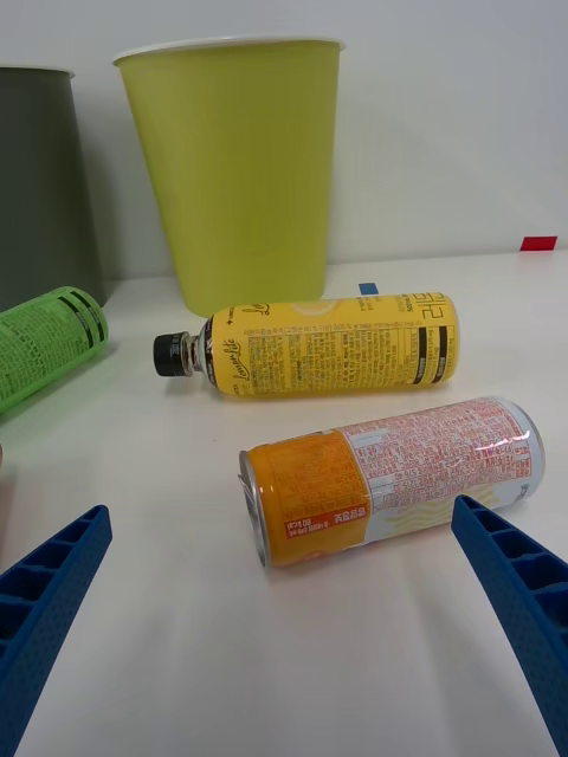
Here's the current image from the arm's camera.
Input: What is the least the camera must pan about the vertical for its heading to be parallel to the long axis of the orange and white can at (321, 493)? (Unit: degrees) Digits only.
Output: 77
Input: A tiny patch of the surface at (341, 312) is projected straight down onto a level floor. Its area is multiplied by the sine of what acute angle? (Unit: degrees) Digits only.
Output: 69
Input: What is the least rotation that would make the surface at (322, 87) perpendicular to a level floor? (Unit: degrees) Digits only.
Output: 11
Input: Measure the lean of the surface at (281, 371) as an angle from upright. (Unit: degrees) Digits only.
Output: 2
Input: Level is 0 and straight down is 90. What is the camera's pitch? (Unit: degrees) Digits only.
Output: 30
